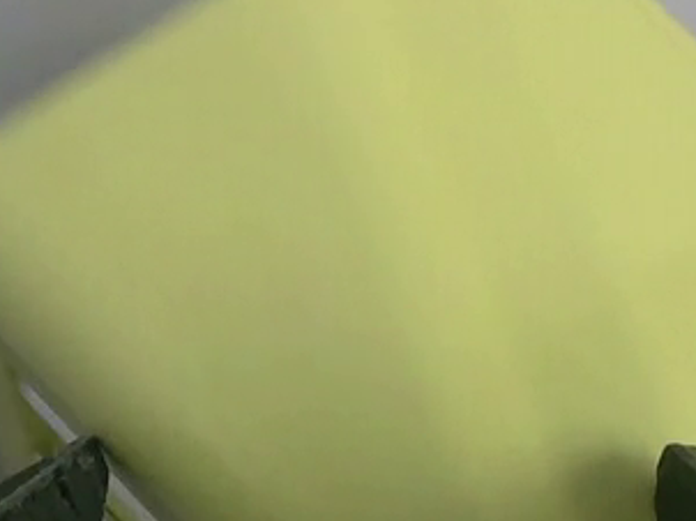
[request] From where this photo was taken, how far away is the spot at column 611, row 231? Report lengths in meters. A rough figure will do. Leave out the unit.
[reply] 0.16
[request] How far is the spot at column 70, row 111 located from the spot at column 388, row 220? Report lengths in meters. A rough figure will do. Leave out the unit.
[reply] 0.05
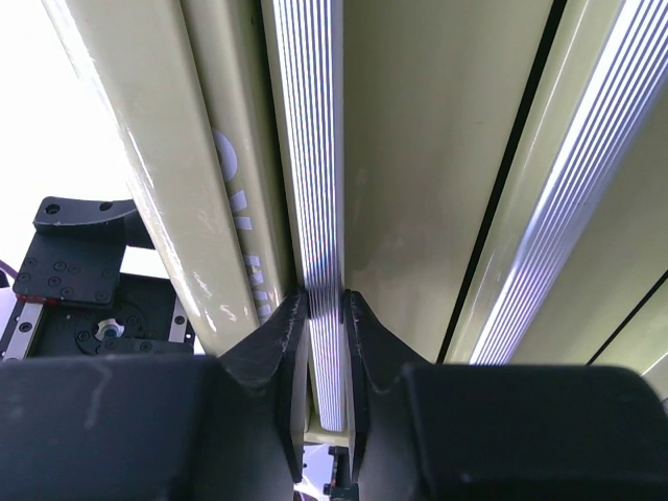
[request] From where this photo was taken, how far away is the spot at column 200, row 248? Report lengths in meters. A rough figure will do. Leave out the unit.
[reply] 0.13
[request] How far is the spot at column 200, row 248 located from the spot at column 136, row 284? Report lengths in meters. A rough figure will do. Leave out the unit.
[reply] 0.16
